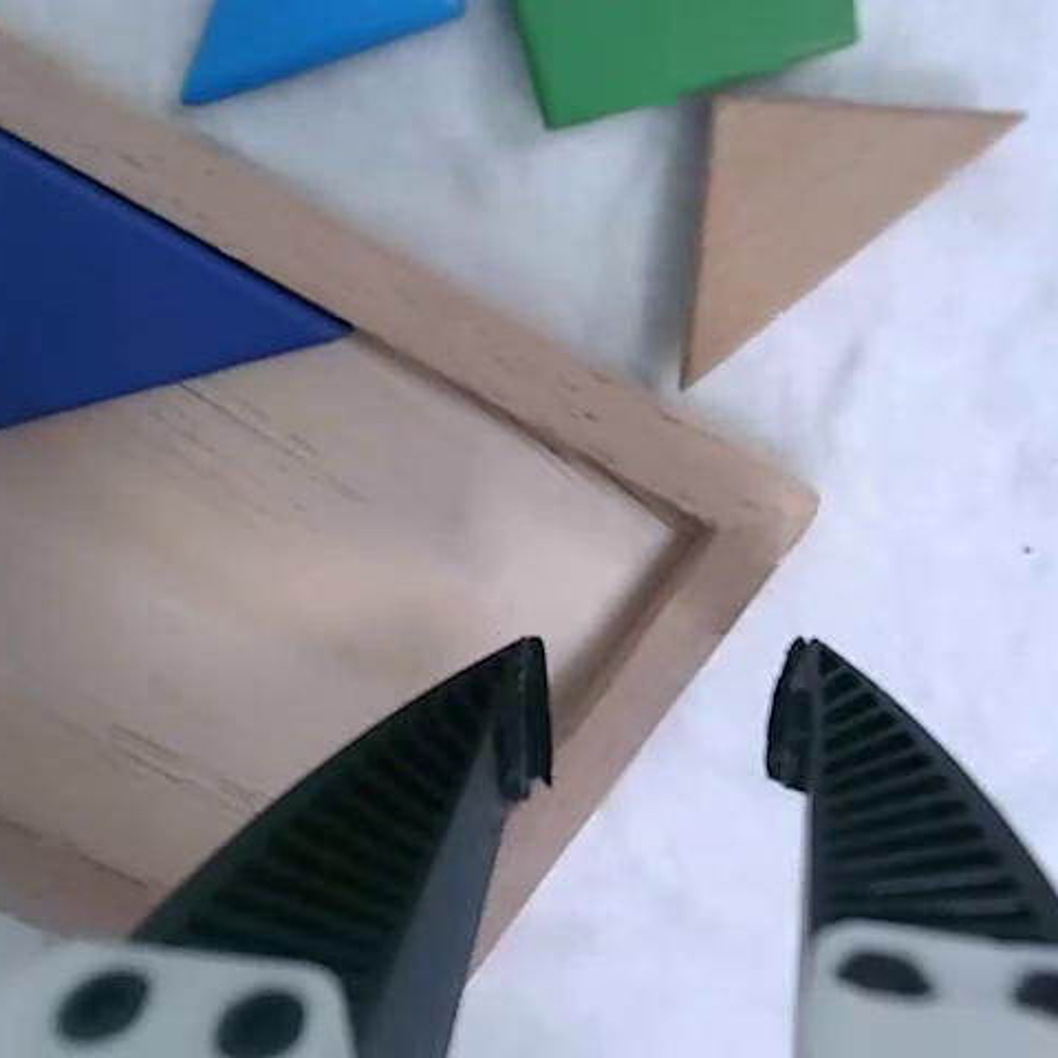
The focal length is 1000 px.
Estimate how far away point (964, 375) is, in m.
0.132
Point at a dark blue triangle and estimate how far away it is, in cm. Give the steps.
Position in the image: (65, 322)
Opposite edges: (43, 153), (108, 398)
Size in pixels = √((108 - 43)² + (398 - 153)²) = 253 px
Actual size ≈ 3.1 cm
Depth = focal length · actual size / size in pixels = 1000 · 3.1 / 253 = 12.3 cm
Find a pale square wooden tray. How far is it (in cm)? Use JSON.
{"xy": [239, 598], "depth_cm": 14.9}
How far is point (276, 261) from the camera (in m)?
0.126
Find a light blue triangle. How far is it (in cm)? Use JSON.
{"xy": [307, 34], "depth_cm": 11.3}
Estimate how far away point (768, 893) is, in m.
0.165
